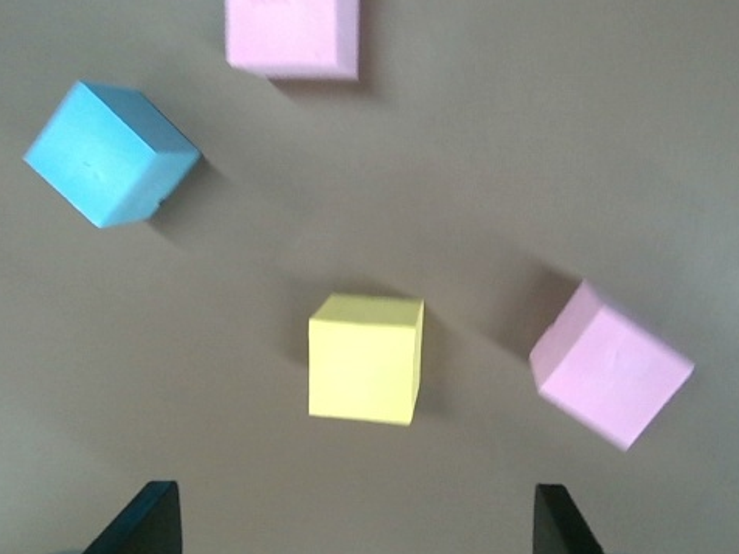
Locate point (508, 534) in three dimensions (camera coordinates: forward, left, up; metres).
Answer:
(0.427, -0.101, -0.187)

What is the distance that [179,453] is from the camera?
1.499ft

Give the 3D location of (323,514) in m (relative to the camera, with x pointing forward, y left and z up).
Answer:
(0.448, 0.034, -0.178)

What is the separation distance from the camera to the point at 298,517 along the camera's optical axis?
0.452 meters

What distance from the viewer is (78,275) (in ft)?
1.439

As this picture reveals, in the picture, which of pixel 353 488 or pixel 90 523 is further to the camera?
pixel 90 523

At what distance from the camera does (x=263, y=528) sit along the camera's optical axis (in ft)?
1.508

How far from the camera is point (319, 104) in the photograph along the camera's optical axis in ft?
1.261

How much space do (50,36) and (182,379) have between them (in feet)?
0.810

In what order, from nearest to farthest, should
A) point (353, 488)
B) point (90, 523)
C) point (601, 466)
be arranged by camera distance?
point (601, 466)
point (353, 488)
point (90, 523)

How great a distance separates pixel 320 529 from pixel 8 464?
0.256 metres

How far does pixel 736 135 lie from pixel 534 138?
117 millimetres

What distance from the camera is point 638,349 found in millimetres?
324

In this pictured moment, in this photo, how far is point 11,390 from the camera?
0.469 metres

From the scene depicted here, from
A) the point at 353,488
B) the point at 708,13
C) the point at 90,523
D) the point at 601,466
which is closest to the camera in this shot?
the point at 708,13

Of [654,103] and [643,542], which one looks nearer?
[654,103]

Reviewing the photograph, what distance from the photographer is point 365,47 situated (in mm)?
372

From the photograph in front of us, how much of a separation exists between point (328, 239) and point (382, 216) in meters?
0.040

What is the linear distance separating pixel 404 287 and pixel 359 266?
0.033m

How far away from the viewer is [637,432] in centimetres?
33.4

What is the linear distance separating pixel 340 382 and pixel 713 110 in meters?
0.271

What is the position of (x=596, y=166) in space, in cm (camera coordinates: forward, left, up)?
(36.3, -13.9, 6.7)

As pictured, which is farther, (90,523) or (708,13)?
(90,523)
